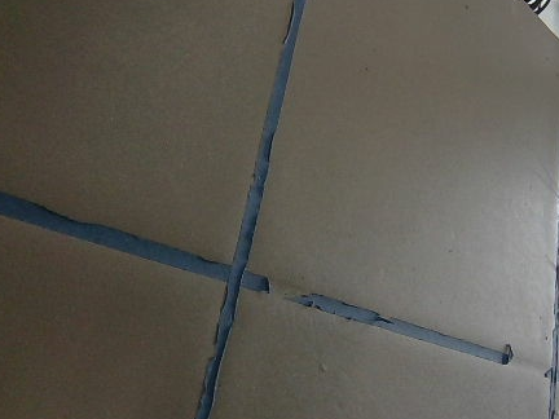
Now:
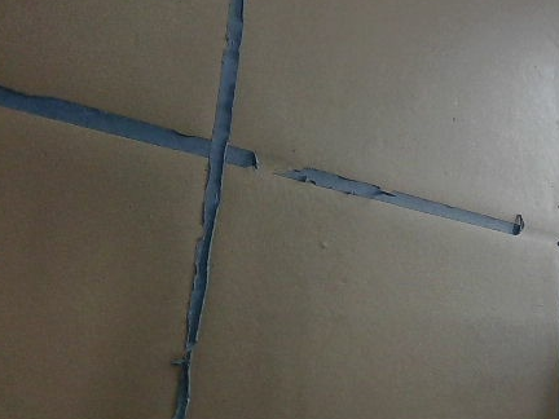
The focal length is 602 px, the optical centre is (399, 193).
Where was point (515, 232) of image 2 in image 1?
[504, 361]
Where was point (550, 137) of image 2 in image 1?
[539, 270]
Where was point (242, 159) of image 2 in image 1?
[256, 284]
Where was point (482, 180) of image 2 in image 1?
[473, 310]
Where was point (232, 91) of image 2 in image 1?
[253, 222]
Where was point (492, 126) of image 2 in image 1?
[485, 258]
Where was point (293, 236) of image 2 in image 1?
[295, 358]
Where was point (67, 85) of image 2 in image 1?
[113, 215]
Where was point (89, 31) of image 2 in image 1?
[138, 168]
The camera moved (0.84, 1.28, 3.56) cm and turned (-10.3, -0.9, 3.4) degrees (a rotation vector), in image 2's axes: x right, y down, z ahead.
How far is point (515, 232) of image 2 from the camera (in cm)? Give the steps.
In image 1: (504, 361)
Lens distortion: small
With the camera's turn undone = (504, 361) rotated by (10.3, 0.9, -3.4) degrees = (517, 243)
Parallax in y = 243 - 232 = 11 px
Pixels from centre = 243 - 193 = 50 px
Depth = (focal length · move down - pixels from centre · move ahead) / parallax = (602 · 1.28 - 50 · 3.56) / 11 = (770.56 - 178) / 11 = 592.56 / 11 = 53.9 cm
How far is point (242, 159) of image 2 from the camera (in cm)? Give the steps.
In image 1: (256, 284)
Lens distortion: small
With the camera's turn undone = (256, 284) rotated by (10.3, 0.9, -3.4) degrees = (270, 183)
Parallax in x = 270 - 242 = 28 px
Pixels from centre = 270 - 399 = -129 px
Depth = (focal length · move right - pixels from centre · move ahead) / parallax = (602 · 0.84 - (-129) · 3.56) / 28 = (505.68 - (-459.24)) / 28 = 964.92 / 28 = 34.5 cm
